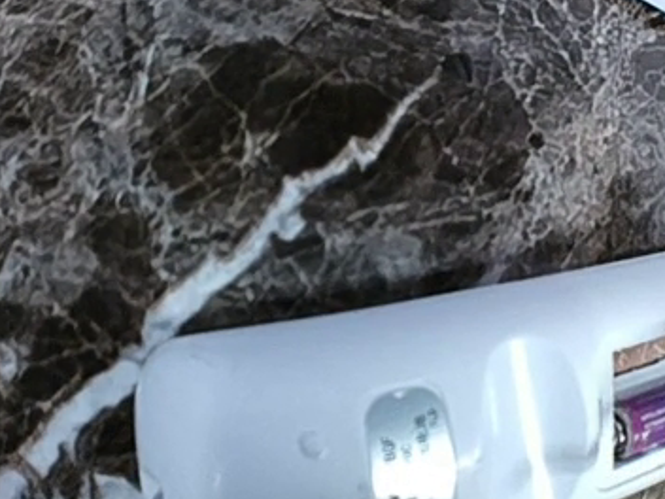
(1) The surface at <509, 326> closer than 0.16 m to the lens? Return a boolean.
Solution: true
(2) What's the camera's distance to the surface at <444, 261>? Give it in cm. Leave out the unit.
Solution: 11.1
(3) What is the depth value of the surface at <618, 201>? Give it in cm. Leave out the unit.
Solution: 12.5
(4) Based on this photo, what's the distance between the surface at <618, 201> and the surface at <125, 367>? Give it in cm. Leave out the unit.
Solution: 9.9
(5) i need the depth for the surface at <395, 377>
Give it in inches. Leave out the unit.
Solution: 3.5
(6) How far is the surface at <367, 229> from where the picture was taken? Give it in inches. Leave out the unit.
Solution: 4.2
